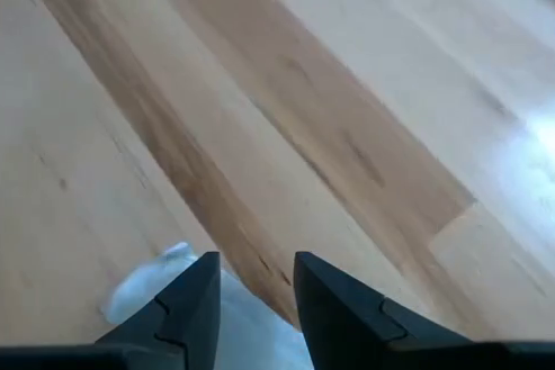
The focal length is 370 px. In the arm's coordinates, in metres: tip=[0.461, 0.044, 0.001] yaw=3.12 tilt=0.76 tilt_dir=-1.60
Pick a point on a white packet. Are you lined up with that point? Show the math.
White packet: pixel (141, 289)
Spot straight below the gripper: (260, 272)
Gap right in the picture ≈ -0.038 m
Gap up in the picture ≈ -0.007 m
Picture right, in the arm's axes = (cos(yaw), sin(yaw)) = (cos(3.12), sin(3.12)) = (-1.000, 0.022)
Picture up, in the arm's axes = (-sin(yaw), cos(yaw)) = (-0.022, -1.000)
Move = gap right × picture right + gap up × picture up = -0.038 × (-1.000, 0.022) + (-0.007) × (-0.022, -1.000) = (0.038, 0.006) m
New position = tip + move = (0.461, 0.044) + (0.038, 0.006) = (0.499, 0.050) m
Length of the move = √(0.038² + 0.006²) = 0.038 m
Lined up (within 0.02 m)? 0.038 ≥ 0.02, so no
